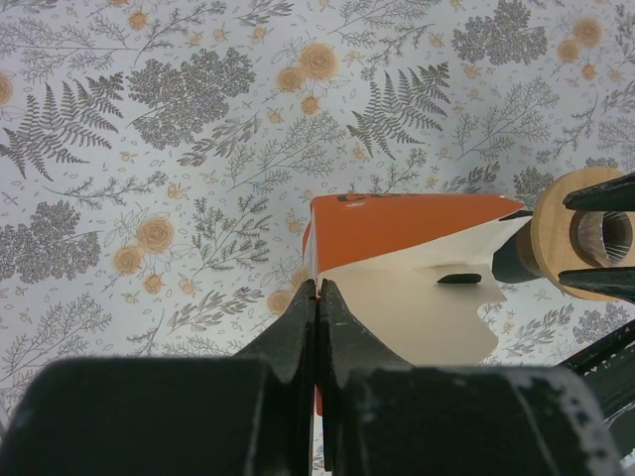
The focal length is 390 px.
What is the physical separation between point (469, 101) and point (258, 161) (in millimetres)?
276

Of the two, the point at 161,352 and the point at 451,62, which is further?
the point at 451,62

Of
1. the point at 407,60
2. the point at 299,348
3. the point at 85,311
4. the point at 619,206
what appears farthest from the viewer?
the point at 407,60

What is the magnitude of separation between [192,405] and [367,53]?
0.511 metres

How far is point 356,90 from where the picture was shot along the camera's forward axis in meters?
0.472

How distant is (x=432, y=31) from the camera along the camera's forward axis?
48.8cm

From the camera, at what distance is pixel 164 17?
45.1 cm

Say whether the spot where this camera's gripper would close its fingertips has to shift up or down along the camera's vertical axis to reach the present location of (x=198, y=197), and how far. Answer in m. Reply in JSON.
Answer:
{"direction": "up", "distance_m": 0.067}

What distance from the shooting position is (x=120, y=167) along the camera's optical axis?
1.429ft

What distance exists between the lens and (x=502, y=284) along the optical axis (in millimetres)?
480

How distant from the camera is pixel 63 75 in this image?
1.424 feet

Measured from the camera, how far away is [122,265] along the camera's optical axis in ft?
1.410

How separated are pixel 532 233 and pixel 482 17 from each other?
32.2 cm

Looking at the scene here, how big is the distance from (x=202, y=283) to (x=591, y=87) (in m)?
0.557

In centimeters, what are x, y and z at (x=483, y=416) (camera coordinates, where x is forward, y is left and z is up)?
(3.1, -1.3, -1.4)

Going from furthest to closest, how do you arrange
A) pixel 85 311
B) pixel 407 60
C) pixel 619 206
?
pixel 407 60
pixel 85 311
pixel 619 206

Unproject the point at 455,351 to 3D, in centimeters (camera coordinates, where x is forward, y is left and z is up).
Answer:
(18.3, -6.2, -5.3)

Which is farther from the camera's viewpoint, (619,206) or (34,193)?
(34,193)

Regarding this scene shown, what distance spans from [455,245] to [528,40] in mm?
423

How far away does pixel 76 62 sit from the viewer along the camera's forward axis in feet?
1.432

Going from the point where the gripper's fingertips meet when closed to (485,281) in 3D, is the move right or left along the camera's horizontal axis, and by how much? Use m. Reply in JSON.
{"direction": "right", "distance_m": 0.106}

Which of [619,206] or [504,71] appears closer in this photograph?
[619,206]

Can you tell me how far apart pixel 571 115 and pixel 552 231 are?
262 millimetres

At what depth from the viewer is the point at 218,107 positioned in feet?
1.483

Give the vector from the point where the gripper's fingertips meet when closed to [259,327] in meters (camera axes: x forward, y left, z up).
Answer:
(0.294, 0.071, -0.081)

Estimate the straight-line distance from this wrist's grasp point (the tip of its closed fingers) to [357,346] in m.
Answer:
0.066

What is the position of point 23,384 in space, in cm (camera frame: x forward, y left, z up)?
(41.1, 32.0, -15.5)
